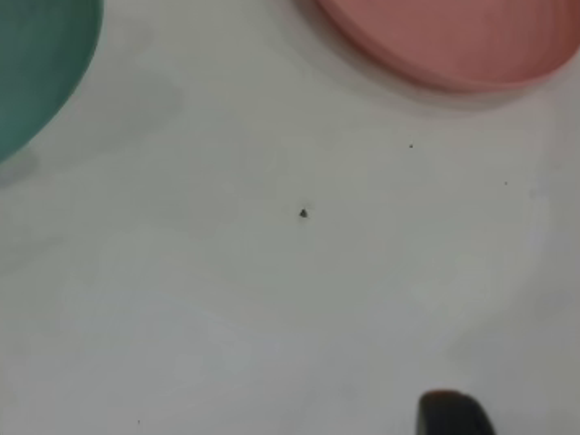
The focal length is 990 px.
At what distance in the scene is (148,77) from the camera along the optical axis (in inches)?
19.85

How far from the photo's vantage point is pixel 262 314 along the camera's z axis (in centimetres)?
46.2

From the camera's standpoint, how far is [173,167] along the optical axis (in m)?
0.484

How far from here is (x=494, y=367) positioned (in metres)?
0.494

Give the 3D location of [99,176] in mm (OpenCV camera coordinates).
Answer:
(-89, -20, 467)

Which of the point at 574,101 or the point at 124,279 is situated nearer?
the point at 124,279

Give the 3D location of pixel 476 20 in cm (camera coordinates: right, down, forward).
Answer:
(11.2, -11.9, 60.6)

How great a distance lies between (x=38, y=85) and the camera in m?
0.401

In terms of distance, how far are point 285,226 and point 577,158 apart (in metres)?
0.200

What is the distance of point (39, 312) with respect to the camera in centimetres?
42.5

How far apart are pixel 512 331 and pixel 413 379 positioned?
0.218ft

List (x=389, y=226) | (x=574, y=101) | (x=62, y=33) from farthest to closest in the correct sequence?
(x=574, y=101) → (x=389, y=226) → (x=62, y=33)

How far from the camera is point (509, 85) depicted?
0.568 metres

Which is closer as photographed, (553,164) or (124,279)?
(124,279)

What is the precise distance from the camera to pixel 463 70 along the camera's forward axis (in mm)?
582

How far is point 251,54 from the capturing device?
1.757ft

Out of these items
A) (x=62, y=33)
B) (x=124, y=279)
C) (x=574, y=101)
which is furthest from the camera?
(x=574, y=101)

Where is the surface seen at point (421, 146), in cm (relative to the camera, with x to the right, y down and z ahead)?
(7.2, -3.9, 54.7)

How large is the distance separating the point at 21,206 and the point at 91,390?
0.298ft

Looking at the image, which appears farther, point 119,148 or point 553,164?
point 553,164

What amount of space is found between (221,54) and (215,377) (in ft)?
0.594

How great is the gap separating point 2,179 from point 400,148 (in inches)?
8.34

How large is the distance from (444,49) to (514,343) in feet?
0.598
